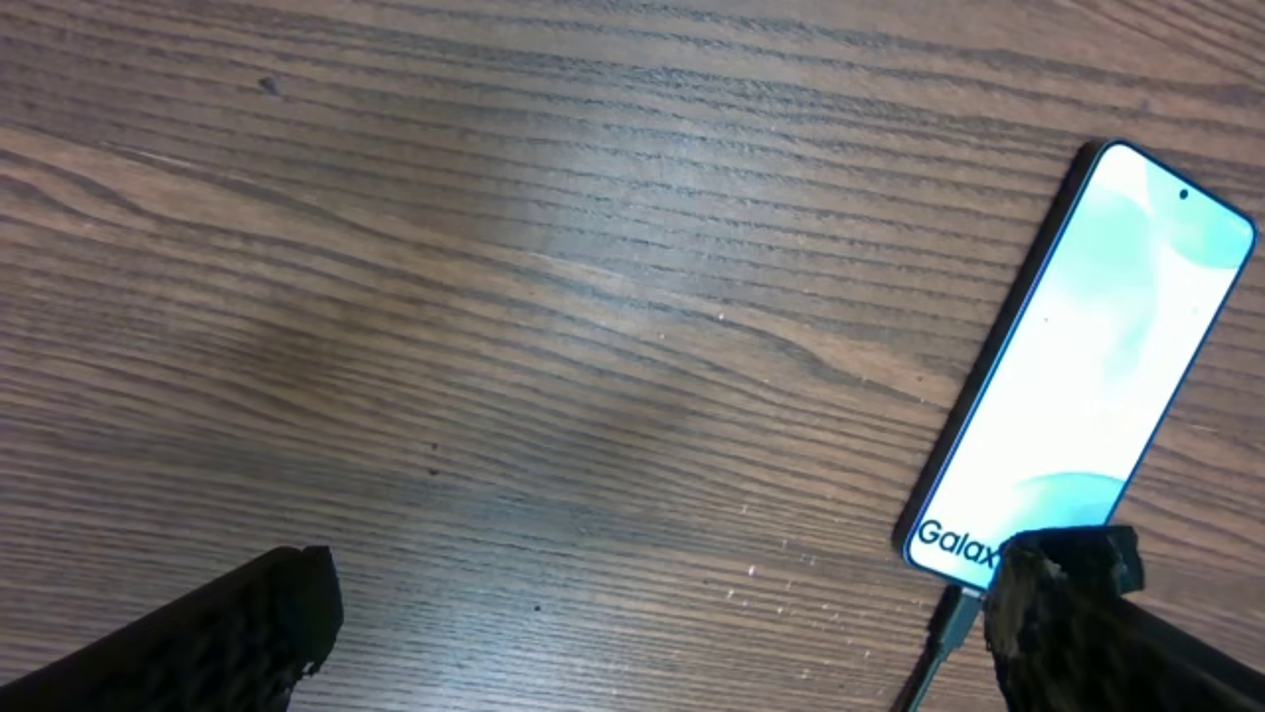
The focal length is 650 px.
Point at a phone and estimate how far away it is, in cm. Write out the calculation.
Pixel: (1135, 264)
Opposite edges: (973, 586), (1178, 174)
Apparent span = sqrt((1178 - 973)**2 + (586 - 174)**2) = 460 px
Physical span ~ 15.7 cm
Distance = focal length * physical span / apparent span = 650 * 15.7 / 460 = 22.2 cm
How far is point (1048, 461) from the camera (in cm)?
22.5
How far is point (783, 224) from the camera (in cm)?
20.0
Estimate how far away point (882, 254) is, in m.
0.208
